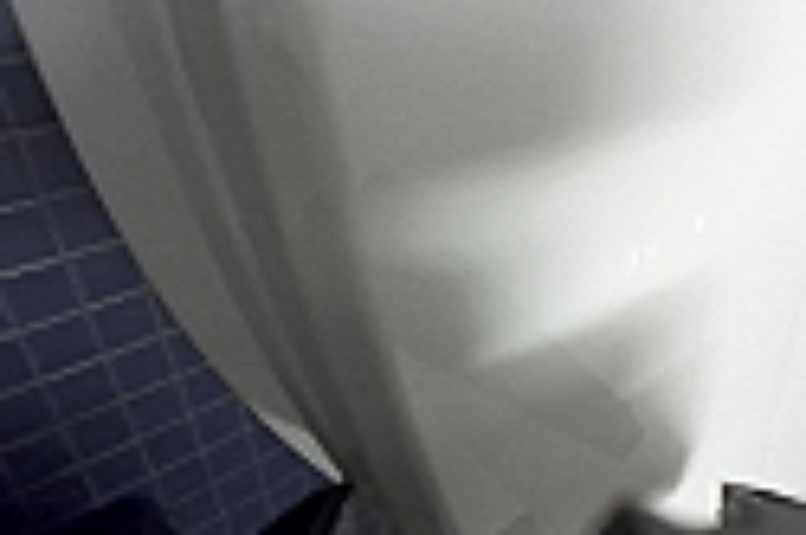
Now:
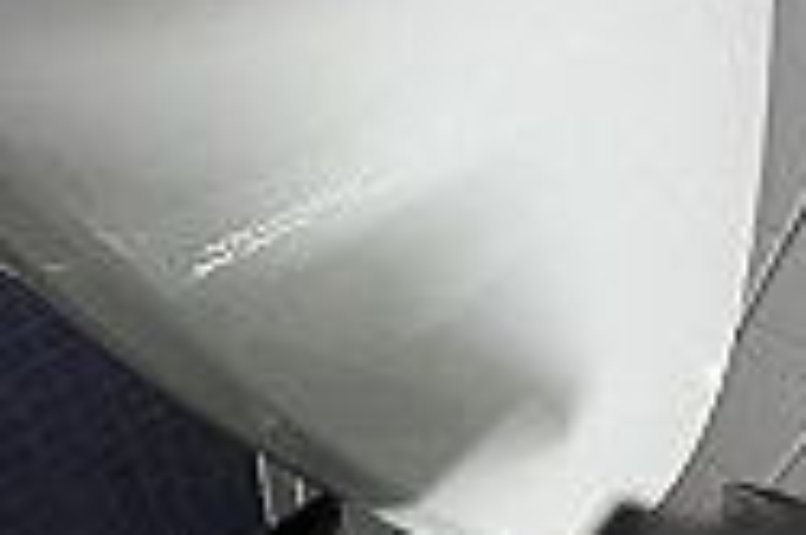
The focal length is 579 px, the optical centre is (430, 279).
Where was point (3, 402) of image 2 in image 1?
[254, 483]
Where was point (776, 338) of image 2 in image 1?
out of view
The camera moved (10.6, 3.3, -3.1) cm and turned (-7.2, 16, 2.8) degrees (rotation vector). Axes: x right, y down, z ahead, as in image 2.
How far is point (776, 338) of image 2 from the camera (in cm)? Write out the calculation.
Match in image 1: out of view, so can't triangulate
Depth by eye ~ 41.6 cm
